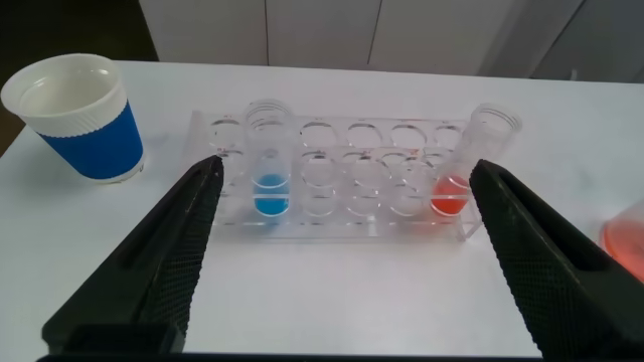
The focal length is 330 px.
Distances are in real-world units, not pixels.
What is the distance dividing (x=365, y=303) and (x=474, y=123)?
15.2 cm

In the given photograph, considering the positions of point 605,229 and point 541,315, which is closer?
point 541,315

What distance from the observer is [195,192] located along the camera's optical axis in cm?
9.6

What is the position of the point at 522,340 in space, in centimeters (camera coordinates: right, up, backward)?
(15.4, -12.0, -24.1)

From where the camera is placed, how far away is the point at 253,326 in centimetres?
23.5

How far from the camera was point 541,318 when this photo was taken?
81 millimetres

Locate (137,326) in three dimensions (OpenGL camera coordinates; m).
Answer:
(-0.034, -0.028, -0.061)

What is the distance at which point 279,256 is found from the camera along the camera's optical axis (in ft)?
0.879

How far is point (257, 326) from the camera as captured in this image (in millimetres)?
235

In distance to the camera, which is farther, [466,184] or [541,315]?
[466,184]

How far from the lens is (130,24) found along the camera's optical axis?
1886mm

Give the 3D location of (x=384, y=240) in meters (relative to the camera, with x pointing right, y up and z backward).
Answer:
(0.060, -0.053, -0.284)

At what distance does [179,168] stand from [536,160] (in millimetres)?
379

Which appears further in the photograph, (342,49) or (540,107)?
(342,49)

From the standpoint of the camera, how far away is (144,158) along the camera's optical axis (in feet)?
1.045

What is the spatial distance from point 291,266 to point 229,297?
5.2 centimetres

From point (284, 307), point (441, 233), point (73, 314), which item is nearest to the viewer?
point (73, 314)

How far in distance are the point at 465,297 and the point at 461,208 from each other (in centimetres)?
7.1

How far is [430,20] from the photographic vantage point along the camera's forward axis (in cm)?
102.5

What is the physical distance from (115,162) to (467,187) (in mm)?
294

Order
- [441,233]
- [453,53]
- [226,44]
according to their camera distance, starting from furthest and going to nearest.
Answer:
[226,44] > [453,53] > [441,233]

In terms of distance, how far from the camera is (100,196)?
0.291 meters

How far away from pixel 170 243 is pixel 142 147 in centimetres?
27.2
